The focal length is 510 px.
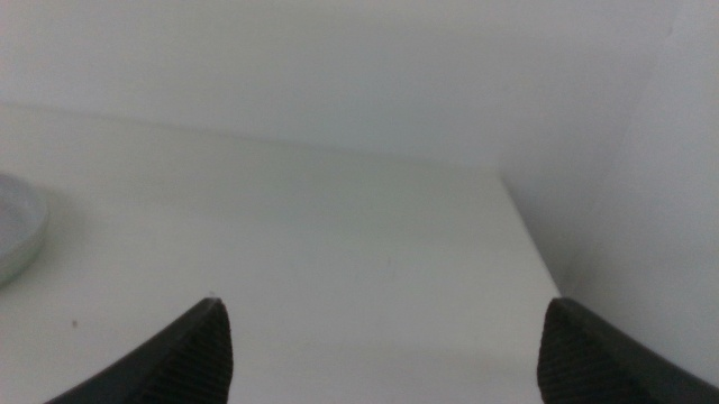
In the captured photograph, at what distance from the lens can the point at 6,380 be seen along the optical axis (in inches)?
11.45

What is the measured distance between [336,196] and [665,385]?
46.7 cm

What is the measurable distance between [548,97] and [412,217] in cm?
25.3

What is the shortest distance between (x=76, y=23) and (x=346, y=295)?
44.8 centimetres

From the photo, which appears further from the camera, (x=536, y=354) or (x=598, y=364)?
(x=536, y=354)

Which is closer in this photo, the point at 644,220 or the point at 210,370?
the point at 210,370

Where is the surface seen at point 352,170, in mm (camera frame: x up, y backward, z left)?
(36, -600, 9)

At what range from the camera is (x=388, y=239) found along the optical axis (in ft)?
1.596

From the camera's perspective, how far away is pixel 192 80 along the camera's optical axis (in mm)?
617

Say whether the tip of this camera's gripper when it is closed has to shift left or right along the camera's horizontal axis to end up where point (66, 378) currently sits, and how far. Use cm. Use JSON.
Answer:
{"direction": "left", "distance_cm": 18.0}

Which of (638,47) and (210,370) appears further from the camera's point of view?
(638,47)

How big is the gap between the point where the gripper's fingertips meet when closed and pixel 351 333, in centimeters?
26.3

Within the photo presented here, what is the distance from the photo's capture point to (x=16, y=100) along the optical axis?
1.994 ft

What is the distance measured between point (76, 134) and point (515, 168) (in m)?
0.533

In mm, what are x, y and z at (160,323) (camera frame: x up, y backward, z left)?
(-84, -350, 137)

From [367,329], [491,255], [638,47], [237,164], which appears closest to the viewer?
[367,329]

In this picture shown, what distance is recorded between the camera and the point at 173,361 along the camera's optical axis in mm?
87

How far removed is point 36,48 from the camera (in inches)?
23.18

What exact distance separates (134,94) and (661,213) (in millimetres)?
637

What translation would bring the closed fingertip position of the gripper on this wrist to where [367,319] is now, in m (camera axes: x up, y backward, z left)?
(-0.059, -0.270, 0.000)

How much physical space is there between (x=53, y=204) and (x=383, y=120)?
0.376 m

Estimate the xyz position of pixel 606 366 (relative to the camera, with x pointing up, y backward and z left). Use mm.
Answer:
(-29, -90, -43)

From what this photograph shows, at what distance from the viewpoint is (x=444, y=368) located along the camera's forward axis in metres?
0.360

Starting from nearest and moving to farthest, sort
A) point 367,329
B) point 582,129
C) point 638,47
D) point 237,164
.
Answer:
point 367,329
point 237,164
point 638,47
point 582,129

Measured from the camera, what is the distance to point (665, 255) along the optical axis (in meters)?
0.572

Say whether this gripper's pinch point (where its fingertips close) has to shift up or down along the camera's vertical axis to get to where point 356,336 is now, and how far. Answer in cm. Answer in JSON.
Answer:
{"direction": "down", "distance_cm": 6.7}

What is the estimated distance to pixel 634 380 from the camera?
0.268 ft
